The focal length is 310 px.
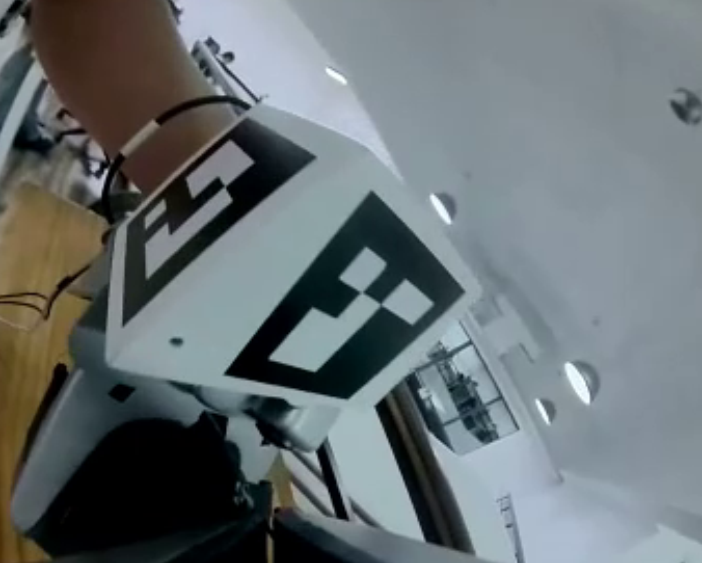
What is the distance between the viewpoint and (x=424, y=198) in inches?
261.00

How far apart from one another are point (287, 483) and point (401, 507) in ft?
5.07

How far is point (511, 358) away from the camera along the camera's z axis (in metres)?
6.16

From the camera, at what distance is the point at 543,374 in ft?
17.85

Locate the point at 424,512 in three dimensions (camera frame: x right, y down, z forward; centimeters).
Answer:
(16.0, 41.7, 49.5)

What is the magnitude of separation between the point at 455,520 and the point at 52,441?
631mm

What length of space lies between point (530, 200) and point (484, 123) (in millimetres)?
1136

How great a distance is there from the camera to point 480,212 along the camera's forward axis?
17.624ft

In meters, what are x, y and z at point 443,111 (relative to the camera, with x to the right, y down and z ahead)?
(1.396, -2.492, 4.587)

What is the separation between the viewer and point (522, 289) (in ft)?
17.73

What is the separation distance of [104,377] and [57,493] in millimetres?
65

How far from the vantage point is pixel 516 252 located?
505.5 cm

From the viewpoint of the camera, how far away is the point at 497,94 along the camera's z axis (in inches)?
141.52

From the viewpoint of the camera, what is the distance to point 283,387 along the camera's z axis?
0.10m

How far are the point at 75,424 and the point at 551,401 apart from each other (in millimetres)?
6806

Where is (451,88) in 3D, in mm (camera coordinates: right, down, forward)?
(1424, -2627, 4184)

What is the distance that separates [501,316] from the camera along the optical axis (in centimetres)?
603.4
